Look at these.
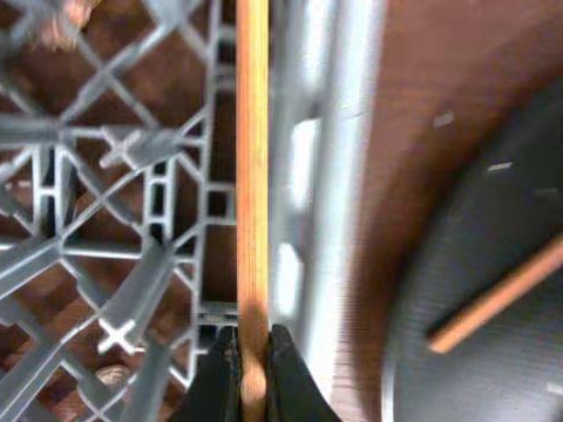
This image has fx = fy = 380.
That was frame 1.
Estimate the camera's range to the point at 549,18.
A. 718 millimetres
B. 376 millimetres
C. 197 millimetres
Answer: C
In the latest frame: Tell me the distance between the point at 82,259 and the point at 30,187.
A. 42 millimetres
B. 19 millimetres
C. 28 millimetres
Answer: A
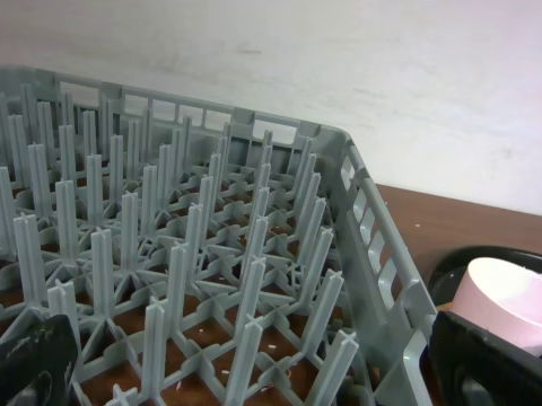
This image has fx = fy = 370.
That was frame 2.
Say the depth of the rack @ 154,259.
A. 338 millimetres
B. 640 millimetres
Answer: A
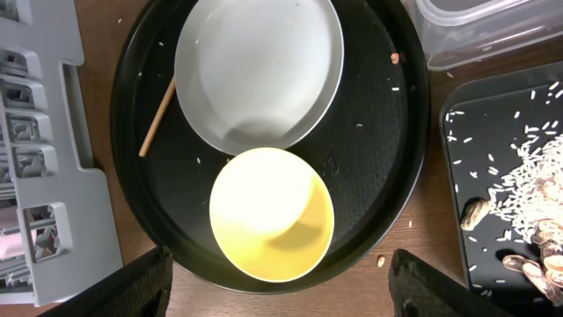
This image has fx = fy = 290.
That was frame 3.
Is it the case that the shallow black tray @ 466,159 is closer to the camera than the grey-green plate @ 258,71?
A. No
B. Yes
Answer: B
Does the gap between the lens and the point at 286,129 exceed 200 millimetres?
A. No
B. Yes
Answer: B
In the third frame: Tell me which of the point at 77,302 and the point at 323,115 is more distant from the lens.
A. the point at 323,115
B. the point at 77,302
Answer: A
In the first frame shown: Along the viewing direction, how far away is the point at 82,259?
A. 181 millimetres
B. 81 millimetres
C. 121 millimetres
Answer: A
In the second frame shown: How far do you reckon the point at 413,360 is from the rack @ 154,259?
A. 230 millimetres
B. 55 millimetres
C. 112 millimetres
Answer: A
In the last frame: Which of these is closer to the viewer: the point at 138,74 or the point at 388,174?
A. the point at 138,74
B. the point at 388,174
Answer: B
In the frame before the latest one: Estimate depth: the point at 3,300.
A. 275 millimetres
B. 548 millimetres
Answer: A
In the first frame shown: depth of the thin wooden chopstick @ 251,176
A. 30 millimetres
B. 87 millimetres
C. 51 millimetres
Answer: B
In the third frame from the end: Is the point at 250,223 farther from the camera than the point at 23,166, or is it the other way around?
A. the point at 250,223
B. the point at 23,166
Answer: B
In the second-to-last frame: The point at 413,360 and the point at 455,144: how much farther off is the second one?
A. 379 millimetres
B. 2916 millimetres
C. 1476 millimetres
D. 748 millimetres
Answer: A
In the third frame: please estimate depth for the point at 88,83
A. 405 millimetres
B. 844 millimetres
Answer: A
